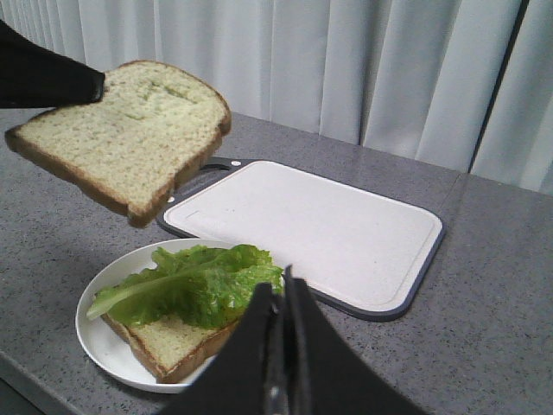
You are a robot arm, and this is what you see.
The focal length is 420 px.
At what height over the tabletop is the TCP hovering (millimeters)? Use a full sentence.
The fingertips are 207 mm off the tabletop.
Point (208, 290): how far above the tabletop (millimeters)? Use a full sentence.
Relative to the tabletop, the height of point (208, 290) is 47 mm.
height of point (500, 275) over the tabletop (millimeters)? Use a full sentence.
Point (500, 275) is 0 mm above the tabletop.
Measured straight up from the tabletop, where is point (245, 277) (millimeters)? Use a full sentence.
Relative to the tabletop, the height of point (245, 277) is 44 mm.
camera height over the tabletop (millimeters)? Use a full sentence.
The camera is 291 mm above the tabletop.
